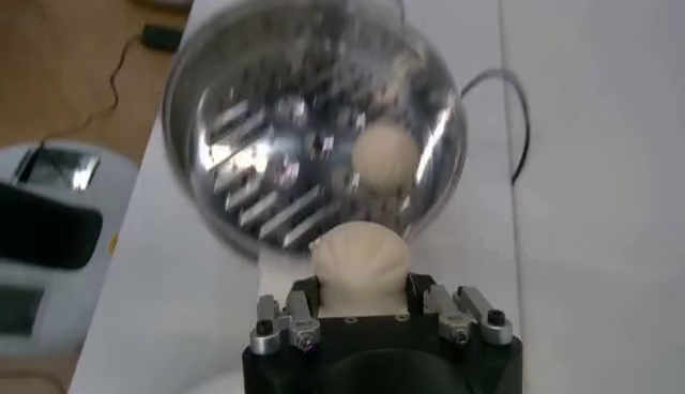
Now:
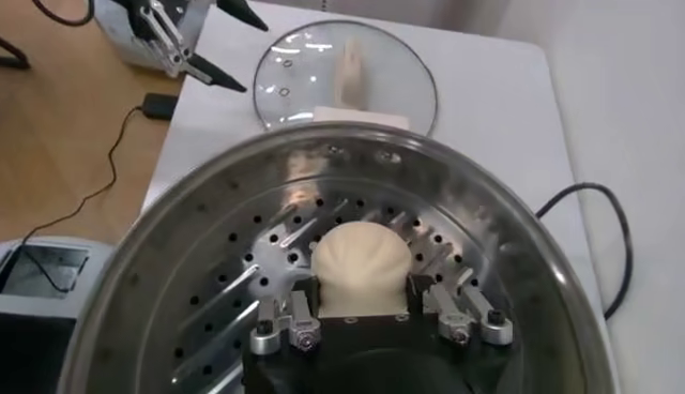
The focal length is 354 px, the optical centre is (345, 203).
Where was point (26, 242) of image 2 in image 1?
[43, 146]
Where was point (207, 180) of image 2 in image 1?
[233, 18]
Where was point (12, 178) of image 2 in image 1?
[19, 95]
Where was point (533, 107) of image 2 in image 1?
[481, 30]
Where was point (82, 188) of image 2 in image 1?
[87, 109]
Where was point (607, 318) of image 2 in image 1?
[514, 183]
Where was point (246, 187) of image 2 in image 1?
[255, 38]
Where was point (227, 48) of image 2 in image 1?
out of view
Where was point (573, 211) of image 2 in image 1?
[501, 110]
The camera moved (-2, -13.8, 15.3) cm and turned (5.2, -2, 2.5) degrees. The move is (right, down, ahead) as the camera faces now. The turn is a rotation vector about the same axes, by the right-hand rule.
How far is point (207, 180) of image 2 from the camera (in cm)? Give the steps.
Match in image 1: (233, 18)
Lens distortion: small
With the camera's turn undone = (233, 18) rotated by (-5.2, 2, -2.5) degrees = (244, 63)
Disparity in y = 63 − 180 = -117 px
Pixels from centre = 63 − 203 = -140 px
Depth = (focal length × move down − pixels from centre × move ahead) / disparity = (354 × (-13.8) − (-140) × 15.3) / (-117) = (-4885.2 − (-2142)) / (-117) = -2743.2 / (-117) = 23.4 cm
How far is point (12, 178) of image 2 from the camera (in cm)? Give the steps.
Match in image 1: (19, 95)
Lens distortion: small
With the camera's turn undone = (19, 95) rotated by (-5.2, 2, -2.5) degrees = (44, 145)
Disparity in y = 145 − 178 = -33 px
Pixels from centre = 145 − 203 = -58 px
Depth = (focal length × move down − pixels from centre × move ahead) / disparity = (354 × (-13.8) − (-58) × 15.3) / (-33) = (-4885.2 − (-887.4)) / (-33) = -3997.8 / (-33) = 121.1 cm
